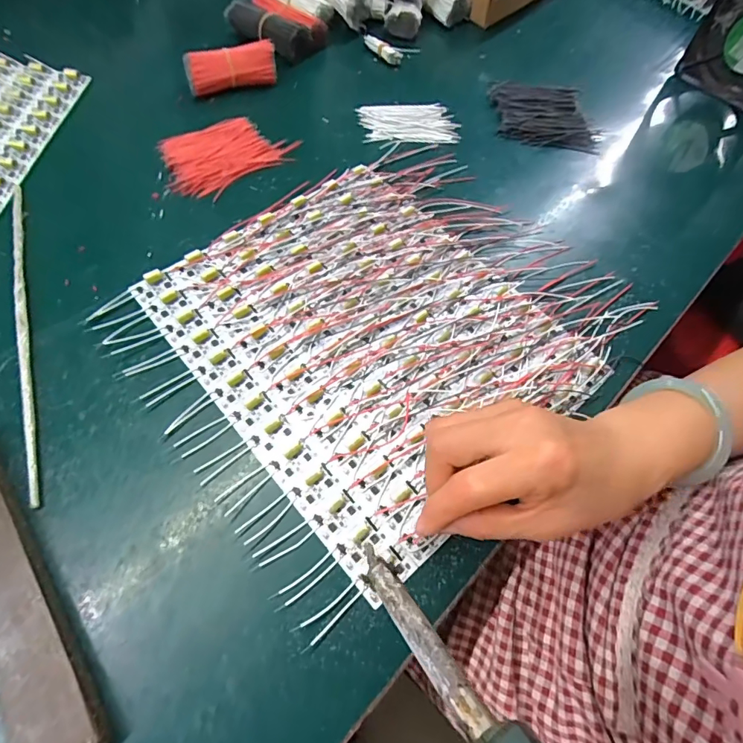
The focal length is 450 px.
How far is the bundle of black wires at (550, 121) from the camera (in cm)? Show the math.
Opposite edges: (498, 121), (599, 134)
True size ≈ 10.9 cm
Apparent size = √((599 - 498)² + (134 - 121)²) = 102 px
Depth = focal length · true size / apparent size = 450 · 10.9 / 102 = 48.1 cm
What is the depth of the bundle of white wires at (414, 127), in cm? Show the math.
Opposite edges: (361, 126), (459, 123)
True size ≈ 10.2 cm
Apparent size = √((459 - 361)² + (126 - 123)²) = 98 px
Depth = focal length · true size / apparent size = 450 · 10.2 / 98 = 46.8 cm
